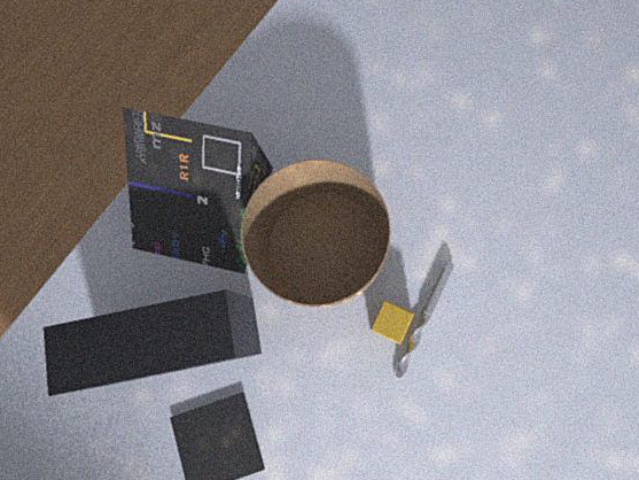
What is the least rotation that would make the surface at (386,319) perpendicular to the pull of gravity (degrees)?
0 degrees.
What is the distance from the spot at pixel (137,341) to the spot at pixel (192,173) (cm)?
14.0cm.
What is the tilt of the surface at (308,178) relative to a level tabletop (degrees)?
85 degrees.
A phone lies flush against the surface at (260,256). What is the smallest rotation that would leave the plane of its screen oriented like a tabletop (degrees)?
84 degrees.
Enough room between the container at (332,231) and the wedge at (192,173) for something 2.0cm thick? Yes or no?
No.
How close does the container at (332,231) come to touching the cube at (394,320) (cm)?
1.7cm.
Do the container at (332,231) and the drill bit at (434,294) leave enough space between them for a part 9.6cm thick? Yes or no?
No.
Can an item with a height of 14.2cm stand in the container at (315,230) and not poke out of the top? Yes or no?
No.
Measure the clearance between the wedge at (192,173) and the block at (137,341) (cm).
2.3cm.
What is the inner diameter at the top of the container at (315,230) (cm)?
11.2cm.
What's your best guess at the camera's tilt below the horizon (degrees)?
77 degrees.
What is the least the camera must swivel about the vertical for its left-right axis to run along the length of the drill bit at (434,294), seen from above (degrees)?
63 degrees.
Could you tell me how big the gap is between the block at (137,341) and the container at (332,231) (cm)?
2.1cm.
